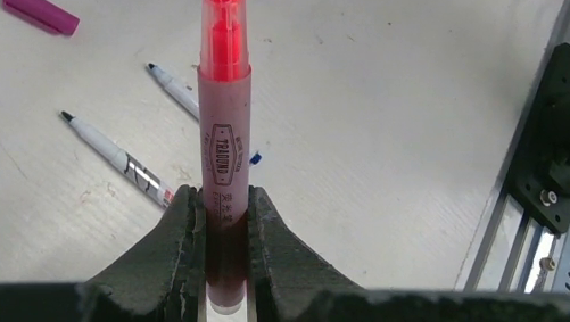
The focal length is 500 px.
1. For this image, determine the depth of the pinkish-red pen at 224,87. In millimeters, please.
95 mm, roughly.
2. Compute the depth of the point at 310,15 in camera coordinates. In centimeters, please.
Maybe 35.7 cm.
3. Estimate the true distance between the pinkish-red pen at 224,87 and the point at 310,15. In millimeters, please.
About 279 mm.
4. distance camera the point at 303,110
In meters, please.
0.334 m.
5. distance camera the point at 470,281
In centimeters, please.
Around 38.0 cm.
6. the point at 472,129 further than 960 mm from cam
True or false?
false
